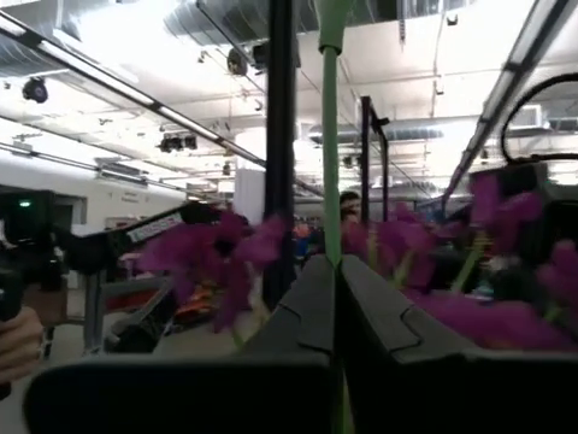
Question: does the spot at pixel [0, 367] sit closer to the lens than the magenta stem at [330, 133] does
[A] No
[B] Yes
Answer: [A]

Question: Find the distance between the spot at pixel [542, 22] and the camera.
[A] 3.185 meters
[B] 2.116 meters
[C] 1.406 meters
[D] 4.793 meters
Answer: [B]

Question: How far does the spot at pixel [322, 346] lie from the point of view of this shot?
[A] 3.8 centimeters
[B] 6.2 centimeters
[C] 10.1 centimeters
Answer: [B]

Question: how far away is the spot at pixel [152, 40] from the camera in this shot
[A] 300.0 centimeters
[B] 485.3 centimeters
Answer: [A]

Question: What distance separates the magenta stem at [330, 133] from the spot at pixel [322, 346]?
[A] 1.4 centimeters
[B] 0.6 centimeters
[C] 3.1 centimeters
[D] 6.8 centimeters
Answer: [D]

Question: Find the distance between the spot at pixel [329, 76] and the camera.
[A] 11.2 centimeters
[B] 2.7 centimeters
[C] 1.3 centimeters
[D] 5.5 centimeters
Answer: [A]

